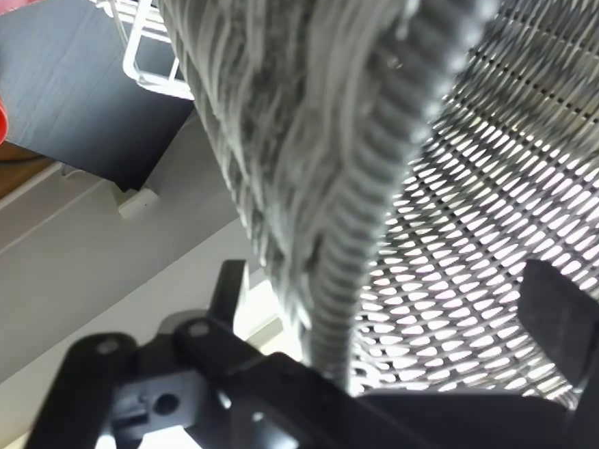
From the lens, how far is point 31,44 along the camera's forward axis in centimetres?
62.6

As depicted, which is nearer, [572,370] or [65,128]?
[572,370]

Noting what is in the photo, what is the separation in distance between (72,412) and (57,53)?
67.3 centimetres

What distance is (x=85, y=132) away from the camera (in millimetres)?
727

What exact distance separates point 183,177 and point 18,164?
46.6 cm

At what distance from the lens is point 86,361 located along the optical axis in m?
0.100

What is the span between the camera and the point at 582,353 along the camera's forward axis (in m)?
0.129

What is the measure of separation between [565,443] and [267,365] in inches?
1.93

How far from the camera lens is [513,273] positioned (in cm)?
25.1

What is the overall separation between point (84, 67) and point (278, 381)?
0.690m

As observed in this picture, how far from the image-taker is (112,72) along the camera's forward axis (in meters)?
0.690

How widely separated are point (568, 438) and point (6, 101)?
0.750 meters

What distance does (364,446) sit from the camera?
0.073m

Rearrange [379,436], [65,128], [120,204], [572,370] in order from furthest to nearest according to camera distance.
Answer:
[120,204], [65,128], [572,370], [379,436]

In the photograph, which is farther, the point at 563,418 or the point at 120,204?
the point at 120,204

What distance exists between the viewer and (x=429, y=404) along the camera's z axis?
0.093 metres

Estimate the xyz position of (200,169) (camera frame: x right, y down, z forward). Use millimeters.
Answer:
(-210, -115, 1052)

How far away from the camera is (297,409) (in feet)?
0.272

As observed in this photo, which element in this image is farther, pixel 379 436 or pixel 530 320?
pixel 530 320

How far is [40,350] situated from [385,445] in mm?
1014

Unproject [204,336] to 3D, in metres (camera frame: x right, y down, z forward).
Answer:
(-0.021, 0.025, 0.111)

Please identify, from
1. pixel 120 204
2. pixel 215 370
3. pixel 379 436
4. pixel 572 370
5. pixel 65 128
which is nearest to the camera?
pixel 379 436

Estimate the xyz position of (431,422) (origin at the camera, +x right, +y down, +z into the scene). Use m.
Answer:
(0.023, 0.035, 0.088)
